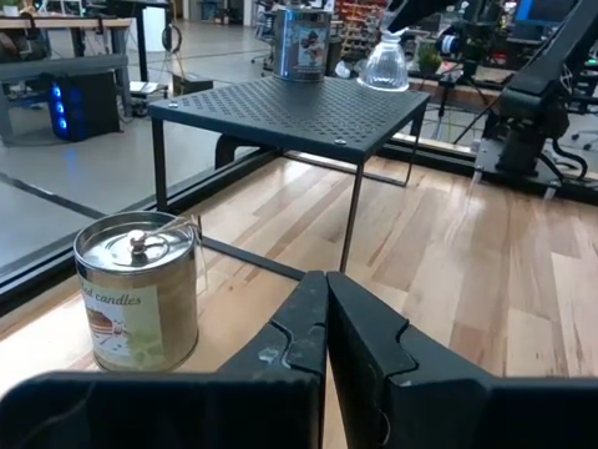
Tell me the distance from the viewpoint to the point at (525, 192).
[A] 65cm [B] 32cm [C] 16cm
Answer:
A
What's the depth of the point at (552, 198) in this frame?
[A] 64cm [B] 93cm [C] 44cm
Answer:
A
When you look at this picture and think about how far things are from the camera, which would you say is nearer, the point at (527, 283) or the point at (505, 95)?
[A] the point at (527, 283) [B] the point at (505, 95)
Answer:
A
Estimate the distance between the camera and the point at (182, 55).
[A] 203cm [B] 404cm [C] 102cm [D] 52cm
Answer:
B
